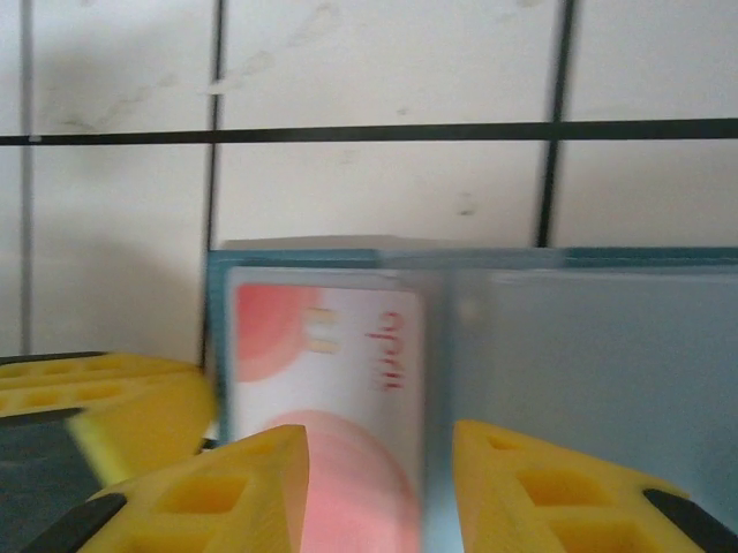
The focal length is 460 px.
Query: What's the 3D distance point (198, 241) to point (381, 275)?
Result: 7.0 cm.
Query: Find the distance between point (386, 194) and point (136, 151).
Result: 9.6 cm.
Query: Give the depth of point (386, 194) relative to the camera.
Result: 11.9 cm.
Query: Who's closer to the camera, point (418, 280) or point (198, 241)?
Result: Point (418, 280).
